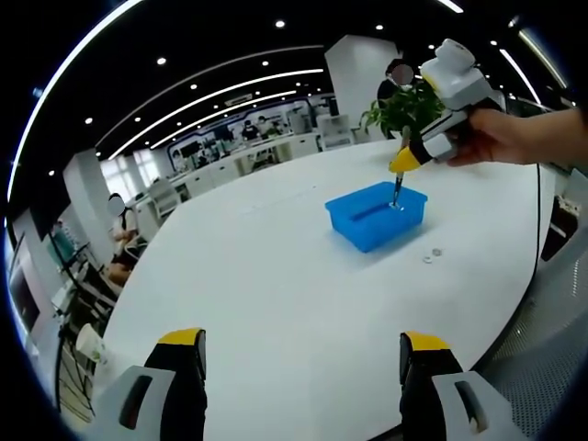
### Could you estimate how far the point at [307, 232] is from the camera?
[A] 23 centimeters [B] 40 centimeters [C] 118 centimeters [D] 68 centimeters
B

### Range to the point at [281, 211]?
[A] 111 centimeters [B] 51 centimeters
B

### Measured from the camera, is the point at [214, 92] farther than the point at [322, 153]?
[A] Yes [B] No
A

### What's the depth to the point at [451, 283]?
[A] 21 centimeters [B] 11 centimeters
A

